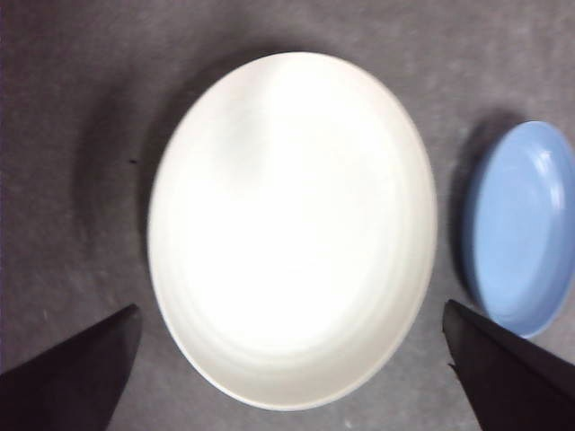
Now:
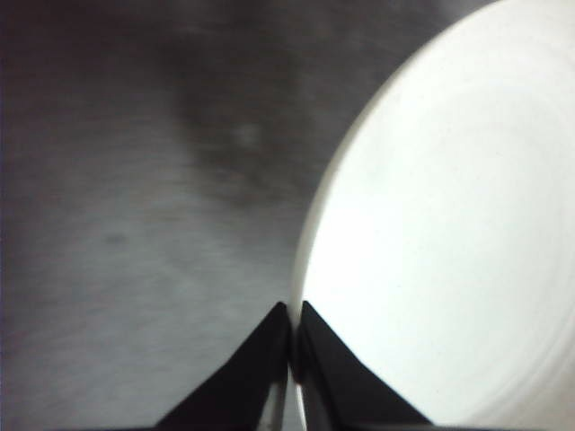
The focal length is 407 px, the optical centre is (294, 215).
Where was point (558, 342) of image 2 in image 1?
out of view
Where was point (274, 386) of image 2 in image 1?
on the gripper
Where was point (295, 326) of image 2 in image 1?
on the gripper
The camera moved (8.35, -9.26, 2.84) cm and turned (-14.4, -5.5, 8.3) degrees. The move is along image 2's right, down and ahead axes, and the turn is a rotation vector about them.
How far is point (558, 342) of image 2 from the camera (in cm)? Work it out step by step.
Same point in image 1: out of view, so can't triangulate
Depth ~ 21.8 cm
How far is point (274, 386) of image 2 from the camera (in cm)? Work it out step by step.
Same point in image 1: it moves with the camera, so can't triangulate
Depth ~ 9.0 cm
